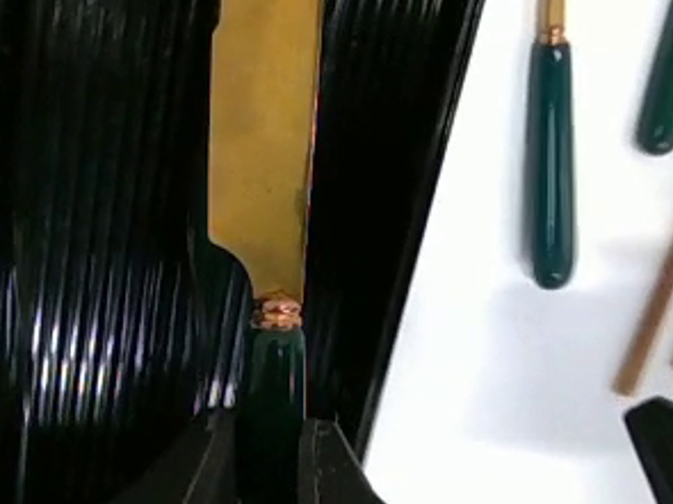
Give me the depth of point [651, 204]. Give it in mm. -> The depth is 346 mm.
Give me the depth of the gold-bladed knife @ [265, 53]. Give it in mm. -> The depth is 134 mm.
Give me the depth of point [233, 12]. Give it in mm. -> The depth is 133 mm.
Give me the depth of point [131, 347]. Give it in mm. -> The depth is 229 mm.
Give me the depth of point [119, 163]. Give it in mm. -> The depth is 213 mm.
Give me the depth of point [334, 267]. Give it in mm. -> The depth is 240 mm.
